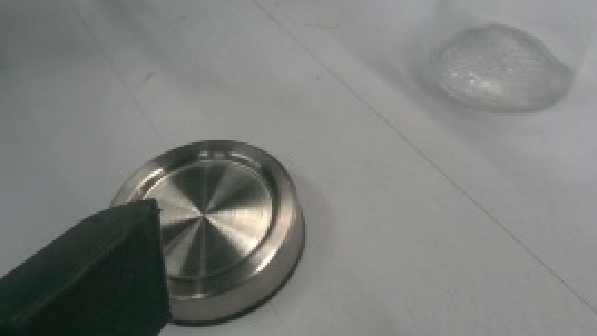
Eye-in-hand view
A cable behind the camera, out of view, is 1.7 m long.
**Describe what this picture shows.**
A round, shiny metal object sits on a white surface with thin lines, with a dark gripper finger in front of it and a clear, see-through object at the upper right.

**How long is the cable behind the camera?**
1.7 m

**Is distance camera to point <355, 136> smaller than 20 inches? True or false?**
true

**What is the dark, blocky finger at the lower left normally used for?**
Gripping objects

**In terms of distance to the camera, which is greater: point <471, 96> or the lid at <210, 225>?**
point <471, 96>

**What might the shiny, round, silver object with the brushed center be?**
A metal lid

